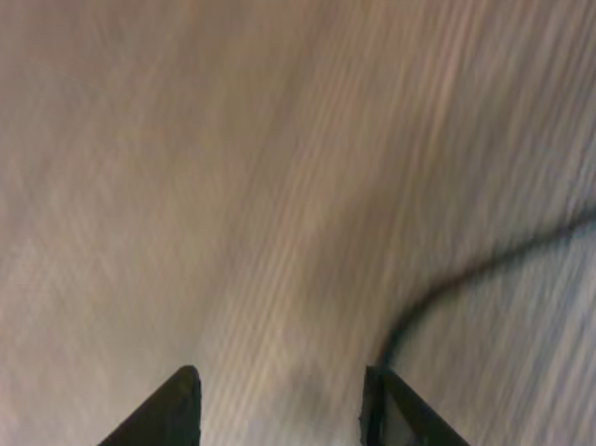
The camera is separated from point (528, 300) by 11.8 cm.
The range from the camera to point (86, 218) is 17.2 cm.
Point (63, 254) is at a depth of 17.0 cm.
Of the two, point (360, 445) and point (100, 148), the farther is point (100, 148).
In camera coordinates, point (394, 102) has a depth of 14.4 cm.
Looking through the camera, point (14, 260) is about 17.8 cm away.
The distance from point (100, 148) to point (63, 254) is 4.3 cm.
